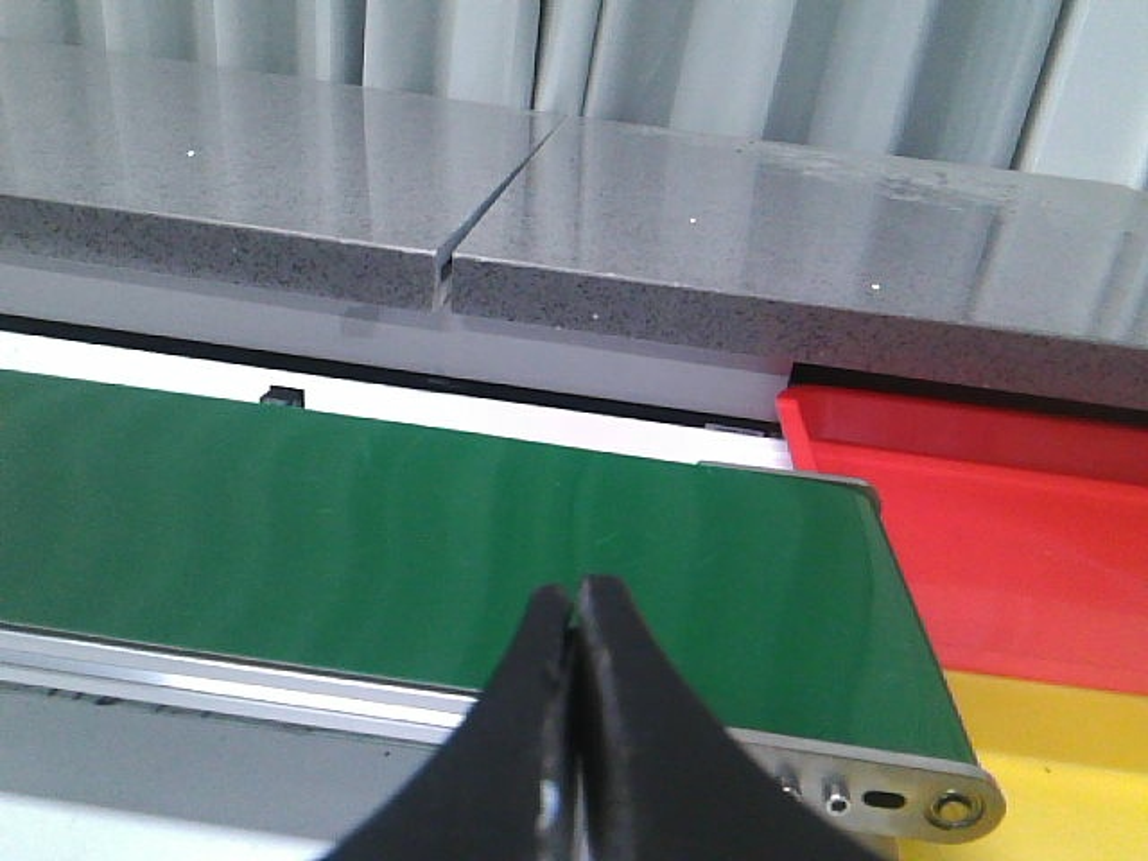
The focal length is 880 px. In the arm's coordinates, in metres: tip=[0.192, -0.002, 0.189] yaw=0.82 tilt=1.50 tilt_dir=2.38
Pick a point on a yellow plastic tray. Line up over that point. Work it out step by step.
Yellow plastic tray: at (1066, 748)
Where the gripper would land: below the image
Gap right in the image ≈ 0.202 m
Gap up in the image ≈ 0.165 m
Image right, in the arm's axes = (cos(yaw), sin(yaw)) = (cos(0.82), sin(0.82)) = (0.682, 0.731)
Image up, in the arm's axes = (-sin(yaw), cos(yaw)) = (-0.731, 0.682)
Move = gap right · image right + gap up · image up = 0.202 · (0.682, 0.731) + 0.165 · (-0.731, 0.682) = (0.017, 0.260) m
New position = tip + move = (0.192, -0.002) + (0.017, 0.260) = (0.209, 0.258) m
Length of the move = √(0.017² + 0.260²) = 0.261 m
Lined up already (within 0.02 m)? 0.261 ≥ 0.02, so no
